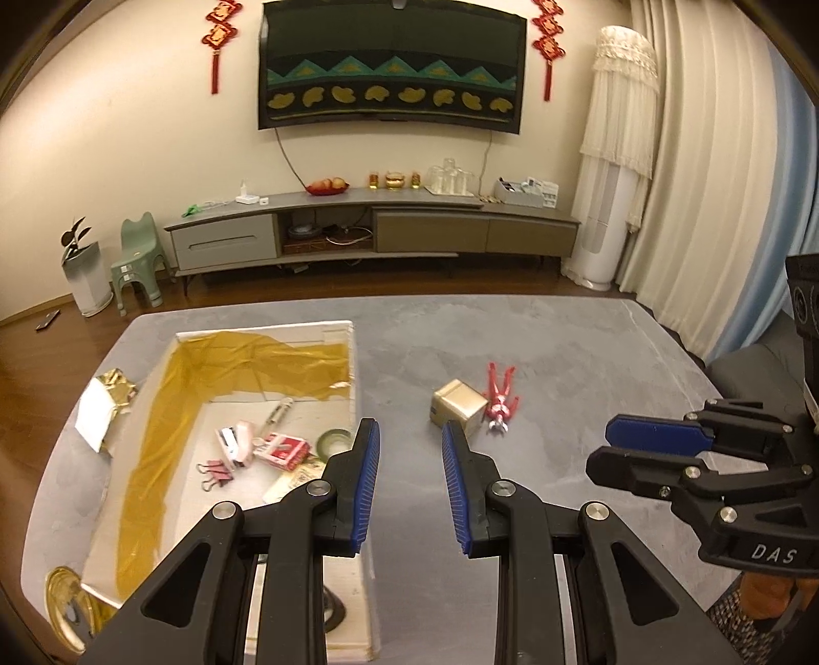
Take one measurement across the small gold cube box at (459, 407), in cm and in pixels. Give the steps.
True size ~ 6.1 cm
Opposite edges: (431, 398), (482, 415)
Size in pixels = sqrt((482 - 431)**2 + (415 - 398)**2) = 54 px
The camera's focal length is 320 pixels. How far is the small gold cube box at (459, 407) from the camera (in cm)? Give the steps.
Depth = focal length * true size / size in pixels = 320 * 6.1 / 54 = 36.1 cm
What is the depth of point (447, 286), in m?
1.611
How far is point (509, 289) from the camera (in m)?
1.628
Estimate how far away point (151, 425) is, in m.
0.236
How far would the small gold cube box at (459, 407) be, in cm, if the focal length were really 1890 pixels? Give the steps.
Depth = focal length * true size / size in pixels = 1890 * 6.1 / 54 = 213.5 cm
